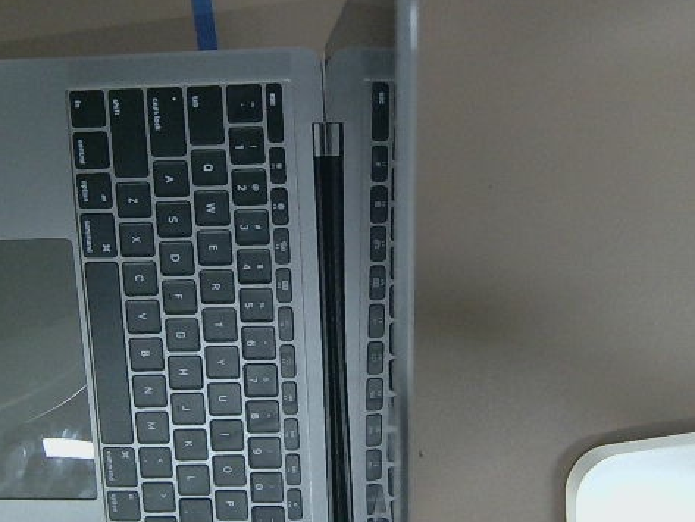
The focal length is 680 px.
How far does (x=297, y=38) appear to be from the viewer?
13.14 inches

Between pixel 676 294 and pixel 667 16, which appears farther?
pixel 676 294

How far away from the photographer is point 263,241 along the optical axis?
0.33m

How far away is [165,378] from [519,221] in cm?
20.3

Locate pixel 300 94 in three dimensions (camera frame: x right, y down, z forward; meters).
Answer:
(-0.022, -0.080, 0.326)

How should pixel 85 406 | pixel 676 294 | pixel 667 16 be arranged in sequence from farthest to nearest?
pixel 676 294, pixel 667 16, pixel 85 406

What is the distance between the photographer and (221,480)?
34.9 cm

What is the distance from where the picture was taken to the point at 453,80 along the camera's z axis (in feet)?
1.15

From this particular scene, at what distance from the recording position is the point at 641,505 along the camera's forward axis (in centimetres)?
39.7

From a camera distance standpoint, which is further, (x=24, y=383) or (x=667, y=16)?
(x=667, y=16)

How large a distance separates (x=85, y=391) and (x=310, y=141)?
0.17 meters

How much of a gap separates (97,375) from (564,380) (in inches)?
9.96

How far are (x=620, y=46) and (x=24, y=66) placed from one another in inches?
11.79

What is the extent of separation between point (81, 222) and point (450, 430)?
0.22 m

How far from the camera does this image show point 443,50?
34.8 cm

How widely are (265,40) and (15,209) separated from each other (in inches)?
5.66

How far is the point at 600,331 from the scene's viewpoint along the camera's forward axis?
388 mm

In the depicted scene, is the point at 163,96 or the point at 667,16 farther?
the point at 667,16

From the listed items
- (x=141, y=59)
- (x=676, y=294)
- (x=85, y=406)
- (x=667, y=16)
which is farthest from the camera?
(x=676, y=294)

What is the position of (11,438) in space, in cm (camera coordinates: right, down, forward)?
(-16.8, 8.9, 34.1)

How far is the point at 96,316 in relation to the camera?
33.2cm

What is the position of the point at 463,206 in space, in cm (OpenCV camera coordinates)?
(6.2, -2.9, 36.3)

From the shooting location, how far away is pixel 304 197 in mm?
330
